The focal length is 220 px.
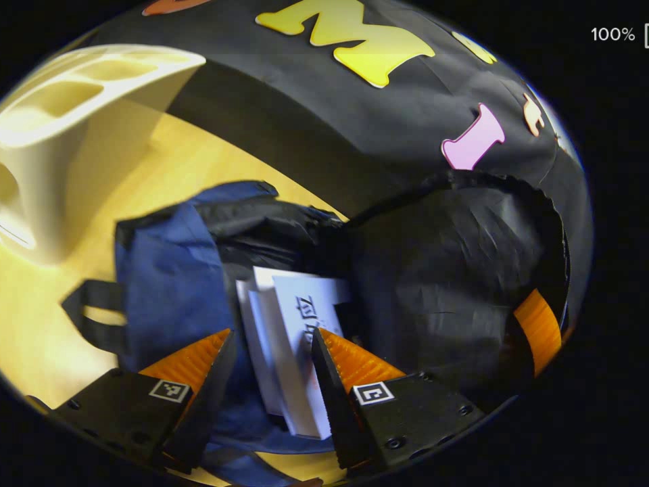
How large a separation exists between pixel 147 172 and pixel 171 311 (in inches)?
8.60

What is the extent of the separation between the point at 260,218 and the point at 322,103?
0.349 m

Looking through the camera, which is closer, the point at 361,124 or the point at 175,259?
the point at 175,259

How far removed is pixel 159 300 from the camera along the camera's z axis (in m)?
0.118

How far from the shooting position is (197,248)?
0.165 metres

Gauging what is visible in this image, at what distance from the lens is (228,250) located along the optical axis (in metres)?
0.202

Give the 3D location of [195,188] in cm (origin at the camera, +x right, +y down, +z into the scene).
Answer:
(-17.8, -9.1, 25.3)

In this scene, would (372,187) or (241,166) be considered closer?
(241,166)

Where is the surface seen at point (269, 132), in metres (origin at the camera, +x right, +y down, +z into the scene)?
(-0.108, -0.278, 0.401)

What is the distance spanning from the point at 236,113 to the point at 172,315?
44.5 cm

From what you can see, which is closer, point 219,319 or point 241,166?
point 219,319

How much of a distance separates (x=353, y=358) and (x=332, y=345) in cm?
1.9

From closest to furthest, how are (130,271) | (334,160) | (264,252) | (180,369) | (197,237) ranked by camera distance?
(180,369), (130,271), (197,237), (264,252), (334,160)

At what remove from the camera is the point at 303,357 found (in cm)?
12.9

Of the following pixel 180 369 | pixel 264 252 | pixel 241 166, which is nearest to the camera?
pixel 180 369

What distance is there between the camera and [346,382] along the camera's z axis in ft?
0.257

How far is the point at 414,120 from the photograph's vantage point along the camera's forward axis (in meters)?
0.388

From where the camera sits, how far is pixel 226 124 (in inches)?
14.34

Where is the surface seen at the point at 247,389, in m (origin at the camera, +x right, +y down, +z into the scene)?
(-0.056, 0.139, 0.130)

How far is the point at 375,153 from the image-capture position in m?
0.454

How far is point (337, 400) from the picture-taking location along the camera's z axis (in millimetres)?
69

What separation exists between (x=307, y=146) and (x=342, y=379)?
1.585 ft

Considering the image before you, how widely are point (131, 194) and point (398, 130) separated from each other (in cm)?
51.8
